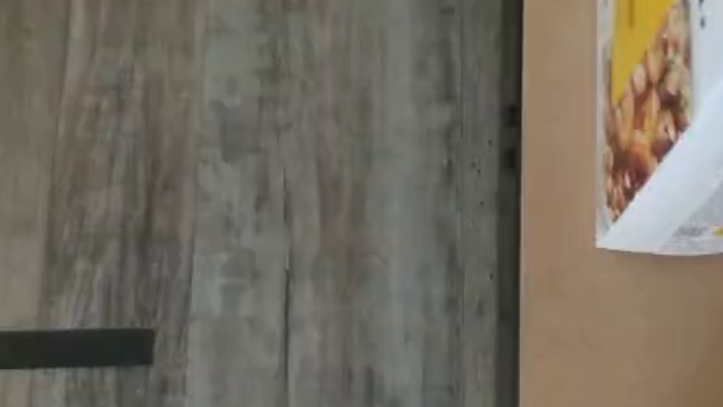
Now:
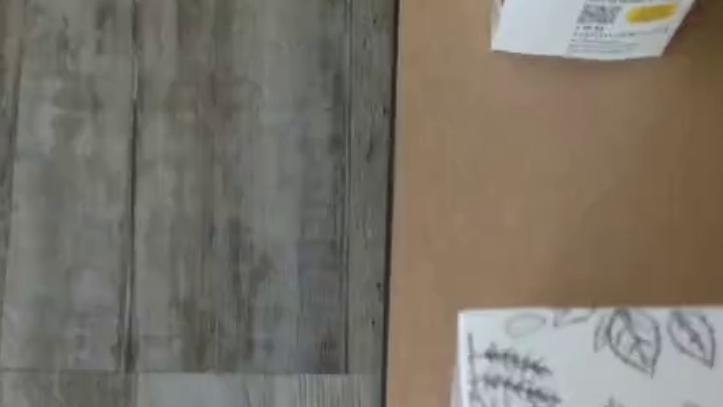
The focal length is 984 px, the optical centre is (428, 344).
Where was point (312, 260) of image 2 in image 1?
[433, 401]
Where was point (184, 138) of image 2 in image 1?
[327, 301]
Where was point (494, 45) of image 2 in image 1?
[599, 244]
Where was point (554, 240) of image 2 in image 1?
[651, 399]
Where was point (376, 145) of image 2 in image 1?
[484, 306]
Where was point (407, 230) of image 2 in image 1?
[533, 390]
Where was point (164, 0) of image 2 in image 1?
[309, 188]
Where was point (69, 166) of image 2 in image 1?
[234, 325]
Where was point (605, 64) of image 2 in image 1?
[686, 258]
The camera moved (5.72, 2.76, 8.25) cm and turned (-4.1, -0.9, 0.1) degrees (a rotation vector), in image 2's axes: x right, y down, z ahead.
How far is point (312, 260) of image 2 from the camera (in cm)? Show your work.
Same point in image 1: (433, 401)
Lens distortion: small
Corrected for the turn = (433, 401) rotated by (4.1, 0.9, -0.1) degrees = (448, 331)
Shift in x = 448 - 312 = 136 px
Pixels from centre = 448 - 428 = 20 px
Depth = (focal length * move right - pixels from centre * move ahead) / shift = (984 * 5.72 - 20 * 8.25) / 136 = (5628.48 - 165) / 136 = 5463.48 / 136 = 40.2 cm
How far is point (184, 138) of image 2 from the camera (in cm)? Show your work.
Same point in image 1: (327, 301)
Lens distortion: small
Corrected for the turn = (327, 301) rotated by (4.1, 0.9, -0.1) degrees = (342, 230)
Shift in x = 342 - 184 = 158 px
Pixels from centre = 342 - 428 = -86 px
Depth = (focal length * move right - pixels from centre * move ahead) / shift = (984 * 5.72 - (-86) * 8.25) / 158 = (5628.48 - (-709.5)) / 158 = 6337.98 / 158 = 40.1 cm
